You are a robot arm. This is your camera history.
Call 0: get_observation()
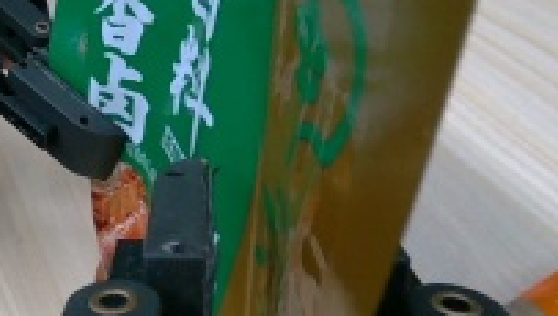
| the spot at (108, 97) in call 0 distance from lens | 17.7 cm |
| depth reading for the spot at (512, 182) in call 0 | 26.9 cm |
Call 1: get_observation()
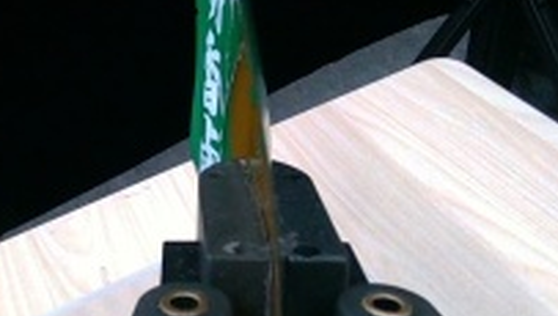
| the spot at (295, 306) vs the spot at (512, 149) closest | the spot at (295, 306) |
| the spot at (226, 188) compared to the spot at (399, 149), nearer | the spot at (226, 188) |
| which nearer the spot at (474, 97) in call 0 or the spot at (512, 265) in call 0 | the spot at (512, 265) in call 0 |
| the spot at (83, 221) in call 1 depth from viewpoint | 43.5 cm |
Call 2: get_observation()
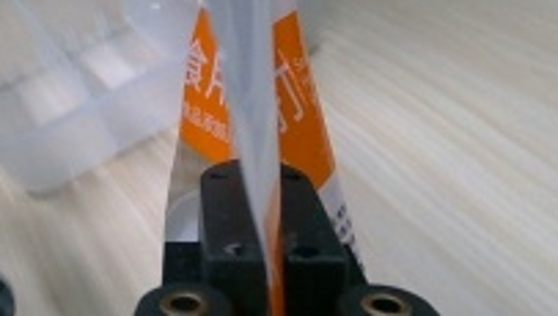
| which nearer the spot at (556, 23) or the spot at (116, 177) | the spot at (116, 177) |
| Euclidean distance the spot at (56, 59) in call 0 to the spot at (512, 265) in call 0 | 18.5 cm |
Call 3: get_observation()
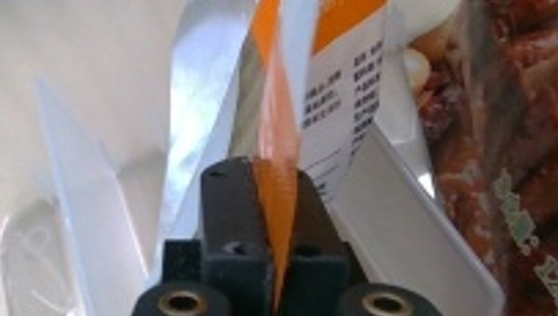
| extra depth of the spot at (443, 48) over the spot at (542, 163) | 8.9 cm |
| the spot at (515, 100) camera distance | 16.1 cm |
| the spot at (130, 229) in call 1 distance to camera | 42.6 cm |
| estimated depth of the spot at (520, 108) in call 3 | 15.8 cm |
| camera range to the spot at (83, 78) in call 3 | 20.4 cm |
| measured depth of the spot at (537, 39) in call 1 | 136.3 cm |
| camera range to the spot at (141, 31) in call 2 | 42.5 cm |
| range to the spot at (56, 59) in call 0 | 18.4 cm |
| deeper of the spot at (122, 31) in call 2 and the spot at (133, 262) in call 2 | the spot at (122, 31) in call 2 |
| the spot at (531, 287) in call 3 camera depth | 14.5 cm |
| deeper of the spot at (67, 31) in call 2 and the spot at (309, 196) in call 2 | the spot at (67, 31) in call 2 |
